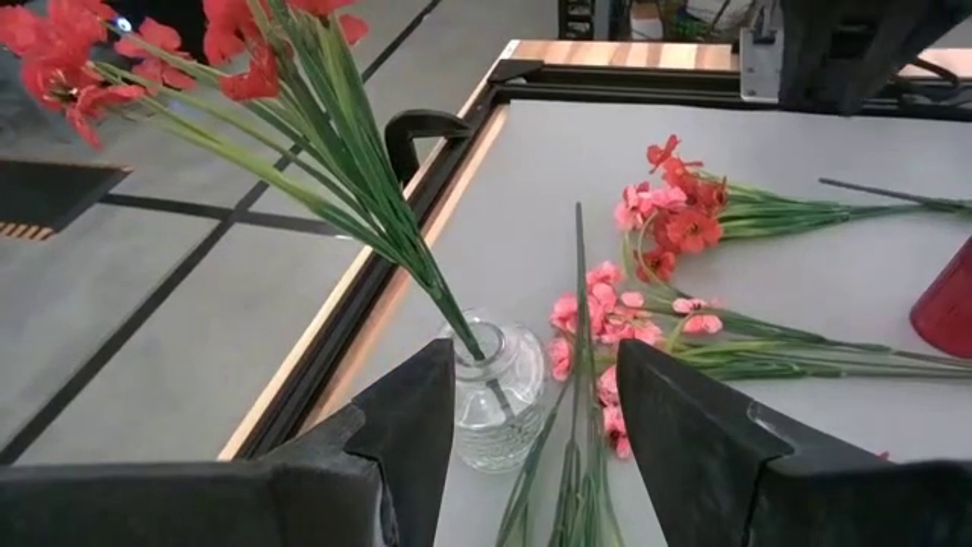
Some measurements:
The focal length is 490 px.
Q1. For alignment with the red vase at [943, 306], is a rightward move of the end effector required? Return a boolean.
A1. true

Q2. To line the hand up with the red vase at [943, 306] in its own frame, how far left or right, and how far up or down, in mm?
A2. The in-plane displacement from the gripper axis to the red vase at [943, 306] amounts to 283 mm to the right and 69 mm down.

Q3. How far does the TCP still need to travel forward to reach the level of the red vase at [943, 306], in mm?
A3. Approximately 196 mm.

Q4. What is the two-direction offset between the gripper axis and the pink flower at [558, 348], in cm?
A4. Move 3.7 cm to the right and 11.2 cm down.

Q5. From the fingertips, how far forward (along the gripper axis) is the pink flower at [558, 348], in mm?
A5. The pink flower at [558, 348] is 218 mm ahead.

